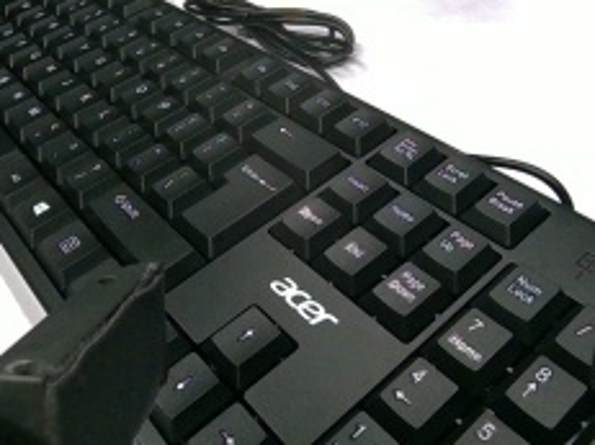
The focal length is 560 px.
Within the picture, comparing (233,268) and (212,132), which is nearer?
(233,268)

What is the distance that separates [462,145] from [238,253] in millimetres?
96

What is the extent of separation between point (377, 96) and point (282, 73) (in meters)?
0.043

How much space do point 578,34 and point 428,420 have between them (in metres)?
0.216

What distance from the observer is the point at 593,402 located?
0.115 m

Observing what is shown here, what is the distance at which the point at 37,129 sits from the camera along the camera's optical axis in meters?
0.225

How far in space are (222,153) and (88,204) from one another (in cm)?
4.8

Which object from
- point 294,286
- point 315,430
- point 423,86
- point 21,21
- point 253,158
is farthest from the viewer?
point 21,21

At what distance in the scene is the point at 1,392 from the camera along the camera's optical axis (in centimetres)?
6.1

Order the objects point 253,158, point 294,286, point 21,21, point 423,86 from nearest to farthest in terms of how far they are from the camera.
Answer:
point 294,286 < point 253,158 < point 423,86 < point 21,21

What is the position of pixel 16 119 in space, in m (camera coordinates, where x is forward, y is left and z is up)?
(0.233, 0.113, 0.041)

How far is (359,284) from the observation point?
14.8cm

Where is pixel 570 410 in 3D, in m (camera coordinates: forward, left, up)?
(0.113, -0.058, -0.040)

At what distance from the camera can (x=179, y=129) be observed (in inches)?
8.19

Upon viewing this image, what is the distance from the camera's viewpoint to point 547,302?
131 millimetres

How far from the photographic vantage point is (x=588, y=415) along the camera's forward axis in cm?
11.4

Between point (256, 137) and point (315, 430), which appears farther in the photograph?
point (256, 137)

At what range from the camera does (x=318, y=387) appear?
13.0 centimetres

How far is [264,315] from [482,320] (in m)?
0.056

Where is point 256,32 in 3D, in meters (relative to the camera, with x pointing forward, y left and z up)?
(0.291, 0.021, 0.097)

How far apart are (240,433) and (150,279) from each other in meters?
0.055

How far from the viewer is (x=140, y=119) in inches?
8.73

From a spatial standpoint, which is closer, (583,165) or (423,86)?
(583,165)
